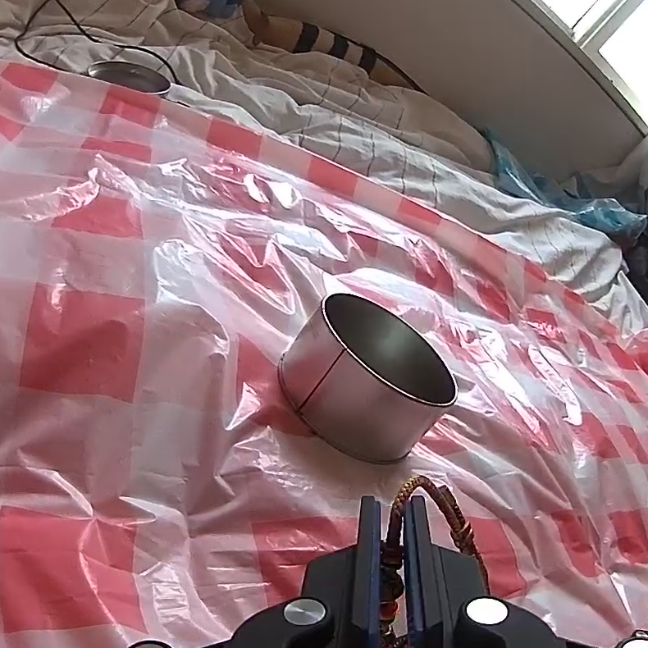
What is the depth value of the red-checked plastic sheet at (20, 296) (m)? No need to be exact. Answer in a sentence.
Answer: Along the camera's viewing axis, the red-checked plastic sheet at (20, 296) is 0.18 metres out.
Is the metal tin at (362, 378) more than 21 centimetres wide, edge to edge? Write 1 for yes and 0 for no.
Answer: 0
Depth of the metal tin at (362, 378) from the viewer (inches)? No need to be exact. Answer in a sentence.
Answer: The range from the camera to the metal tin at (362, 378) is 10 inches.
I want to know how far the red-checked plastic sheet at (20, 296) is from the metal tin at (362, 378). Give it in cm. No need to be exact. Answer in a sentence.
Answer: The distance from the red-checked plastic sheet at (20, 296) to the metal tin at (362, 378) is 17 centimetres.
